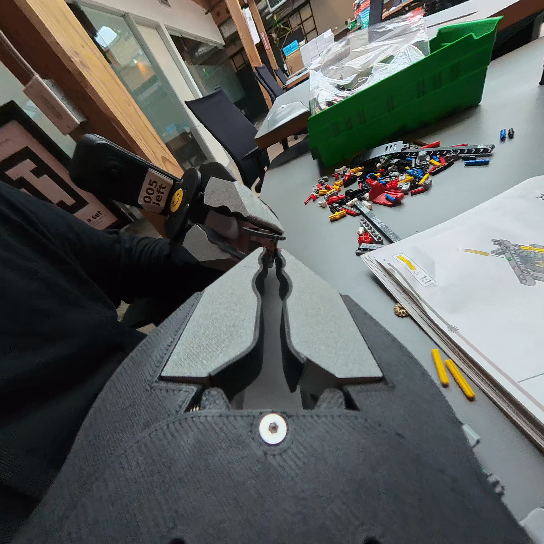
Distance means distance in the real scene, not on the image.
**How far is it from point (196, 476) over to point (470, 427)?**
around 6.4 inches

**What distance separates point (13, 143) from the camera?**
around 19.5 inches

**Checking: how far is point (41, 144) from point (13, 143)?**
around 1.8 inches

